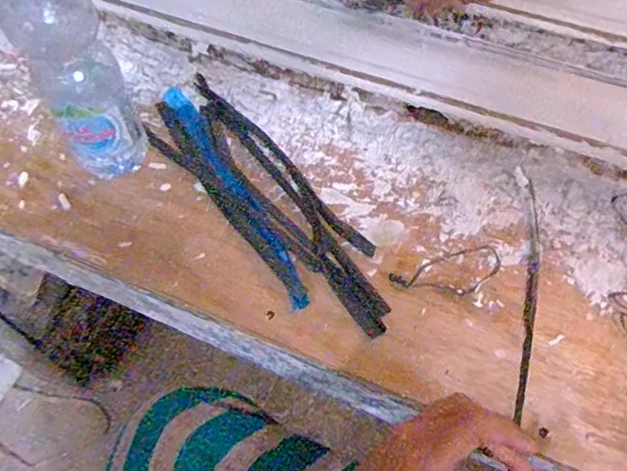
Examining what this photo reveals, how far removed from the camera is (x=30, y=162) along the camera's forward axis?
54.7 centimetres

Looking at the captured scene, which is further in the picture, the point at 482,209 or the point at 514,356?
the point at 482,209

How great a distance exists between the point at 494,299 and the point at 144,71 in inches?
18.16

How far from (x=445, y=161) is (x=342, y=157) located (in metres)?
0.109

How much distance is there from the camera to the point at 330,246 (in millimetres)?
474

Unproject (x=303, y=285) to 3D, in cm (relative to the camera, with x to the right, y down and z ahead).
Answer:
(-0.7, 4.2, 45.4)

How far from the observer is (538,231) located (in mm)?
475

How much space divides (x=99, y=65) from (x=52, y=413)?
103.6cm

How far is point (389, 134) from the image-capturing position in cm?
54.9

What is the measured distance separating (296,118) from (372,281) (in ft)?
0.722

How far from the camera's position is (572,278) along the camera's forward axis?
0.447 metres

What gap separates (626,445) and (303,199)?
34.1cm

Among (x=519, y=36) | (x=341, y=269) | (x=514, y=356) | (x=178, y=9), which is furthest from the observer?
(x=178, y=9)

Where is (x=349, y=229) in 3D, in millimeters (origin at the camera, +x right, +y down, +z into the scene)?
(35, -7, 485)

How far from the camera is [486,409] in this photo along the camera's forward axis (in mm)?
395

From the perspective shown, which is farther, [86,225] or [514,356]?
[86,225]

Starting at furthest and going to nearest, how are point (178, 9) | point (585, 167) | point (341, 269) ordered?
point (178, 9)
point (585, 167)
point (341, 269)

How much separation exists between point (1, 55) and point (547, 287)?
661 mm

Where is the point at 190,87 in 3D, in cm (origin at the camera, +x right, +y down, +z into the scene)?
(-13.6, -16.7, 58.5)

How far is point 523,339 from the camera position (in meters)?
0.418

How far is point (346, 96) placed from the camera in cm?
55.7

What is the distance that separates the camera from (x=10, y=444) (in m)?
1.223

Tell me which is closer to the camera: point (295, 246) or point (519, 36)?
point (295, 246)
